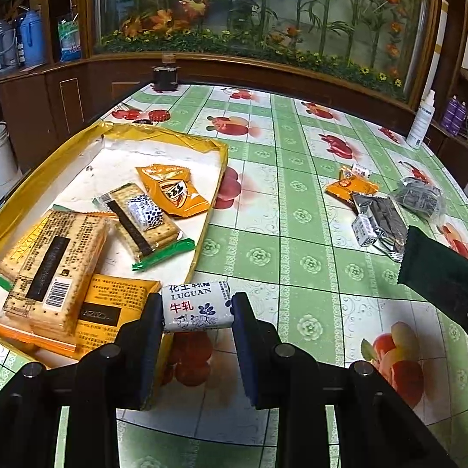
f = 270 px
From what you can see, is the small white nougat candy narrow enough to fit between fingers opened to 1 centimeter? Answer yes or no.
no
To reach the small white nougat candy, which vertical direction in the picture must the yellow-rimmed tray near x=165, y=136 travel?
down
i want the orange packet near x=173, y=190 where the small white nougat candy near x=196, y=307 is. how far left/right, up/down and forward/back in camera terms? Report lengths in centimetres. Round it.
right 2 centimeters / down 7 centimeters / back 16 centimeters
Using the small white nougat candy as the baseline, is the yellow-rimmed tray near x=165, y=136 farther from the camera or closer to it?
farther
